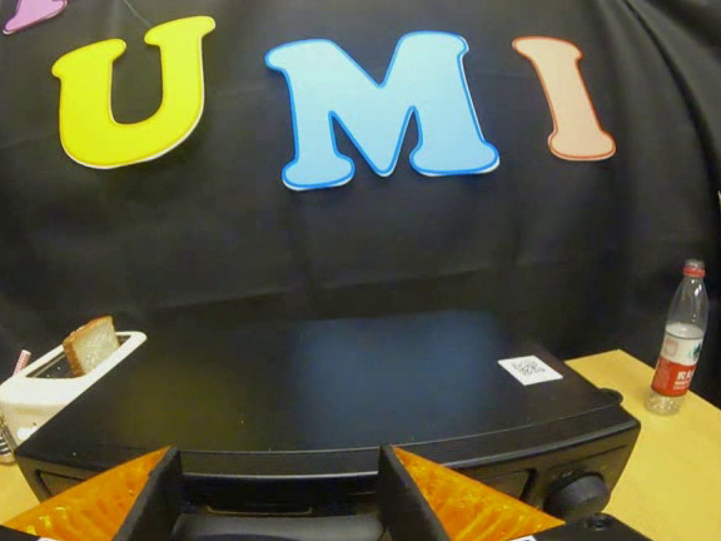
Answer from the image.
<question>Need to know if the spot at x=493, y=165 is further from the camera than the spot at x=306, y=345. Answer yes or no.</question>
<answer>yes</answer>
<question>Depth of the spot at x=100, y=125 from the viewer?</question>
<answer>about 52.4cm</answer>
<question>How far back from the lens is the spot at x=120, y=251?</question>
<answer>about 55.7cm</answer>
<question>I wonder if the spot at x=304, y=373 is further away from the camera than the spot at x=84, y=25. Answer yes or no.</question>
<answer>no</answer>
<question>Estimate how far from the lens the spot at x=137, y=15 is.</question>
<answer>about 51.2cm</answer>
